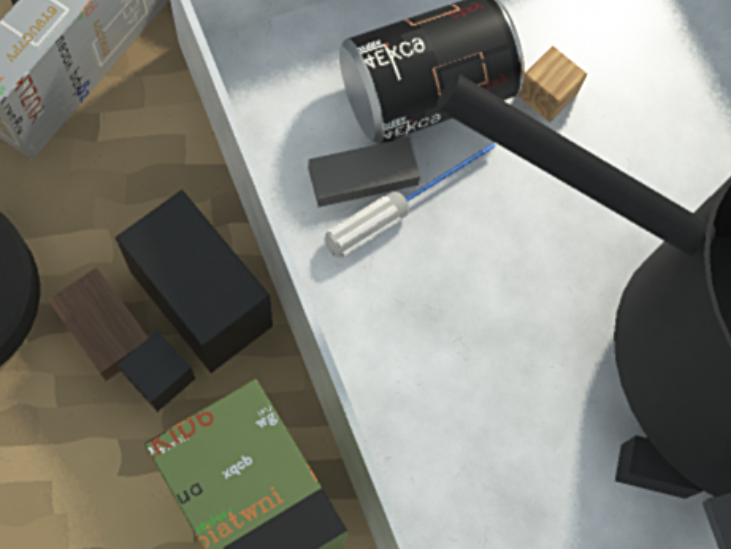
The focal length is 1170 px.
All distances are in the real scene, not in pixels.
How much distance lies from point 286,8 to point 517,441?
351mm

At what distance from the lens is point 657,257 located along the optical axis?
2.374 feet

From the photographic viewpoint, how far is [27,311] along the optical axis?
756mm

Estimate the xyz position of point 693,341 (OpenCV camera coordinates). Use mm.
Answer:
(183, 38, 655)

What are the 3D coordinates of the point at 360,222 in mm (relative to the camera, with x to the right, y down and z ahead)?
(-3, -35, 788)

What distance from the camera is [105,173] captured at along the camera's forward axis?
81.4cm

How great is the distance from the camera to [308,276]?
0.80 metres

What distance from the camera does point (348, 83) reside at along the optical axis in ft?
2.67

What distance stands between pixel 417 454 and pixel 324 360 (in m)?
0.14

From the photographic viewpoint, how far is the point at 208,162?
2.693ft

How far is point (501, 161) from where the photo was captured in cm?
83.0

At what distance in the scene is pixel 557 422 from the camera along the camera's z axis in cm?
77.3

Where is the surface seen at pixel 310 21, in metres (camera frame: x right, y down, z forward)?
(-0.040, -0.184, 0.856)

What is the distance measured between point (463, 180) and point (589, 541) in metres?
0.26

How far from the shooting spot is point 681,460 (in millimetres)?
709
